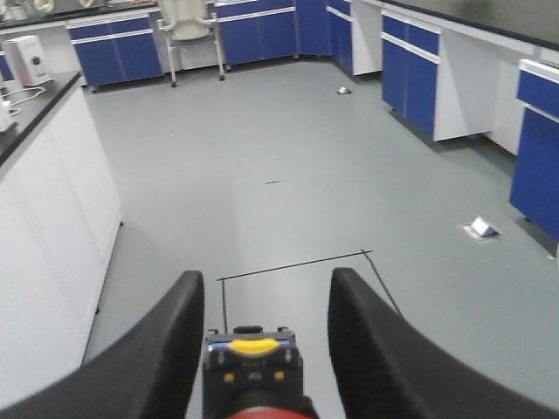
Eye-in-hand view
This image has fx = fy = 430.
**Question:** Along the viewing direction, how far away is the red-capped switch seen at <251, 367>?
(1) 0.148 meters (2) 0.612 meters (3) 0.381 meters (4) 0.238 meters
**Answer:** (1) 0.148 meters

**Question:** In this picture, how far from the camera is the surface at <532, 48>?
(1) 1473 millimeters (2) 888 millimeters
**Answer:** (1) 1473 millimeters

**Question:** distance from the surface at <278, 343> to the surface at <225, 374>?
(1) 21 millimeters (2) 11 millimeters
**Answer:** (1) 21 millimeters

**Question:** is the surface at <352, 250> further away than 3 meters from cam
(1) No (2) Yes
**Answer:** (1) No

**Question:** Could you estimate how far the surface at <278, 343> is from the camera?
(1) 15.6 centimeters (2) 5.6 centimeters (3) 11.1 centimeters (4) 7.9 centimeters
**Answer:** (1) 15.6 centimeters

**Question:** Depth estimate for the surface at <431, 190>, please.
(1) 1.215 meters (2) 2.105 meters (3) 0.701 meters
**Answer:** (2) 2.105 meters

